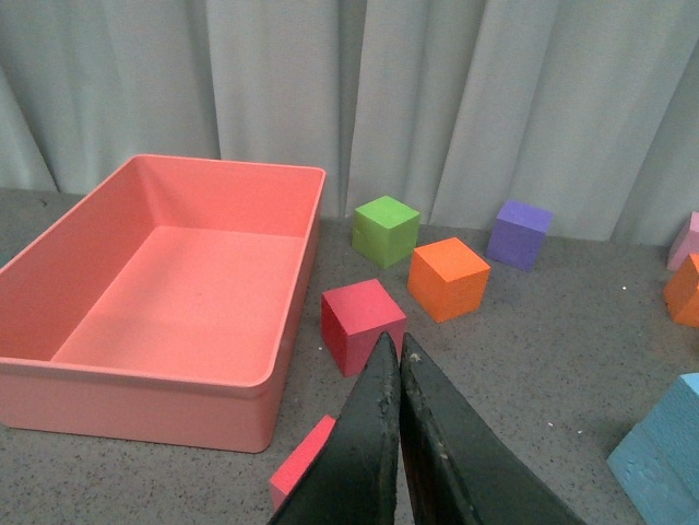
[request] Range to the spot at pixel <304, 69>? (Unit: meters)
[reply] The spot at pixel <304, 69> sits about 0.535 meters away.
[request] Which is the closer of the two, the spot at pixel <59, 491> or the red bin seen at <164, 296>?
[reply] The spot at pixel <59, 491> is closer to the camera.
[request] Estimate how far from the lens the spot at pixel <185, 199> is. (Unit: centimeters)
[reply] The depth is 57.5 centimeters.
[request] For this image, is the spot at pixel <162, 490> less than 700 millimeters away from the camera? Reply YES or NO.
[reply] YES
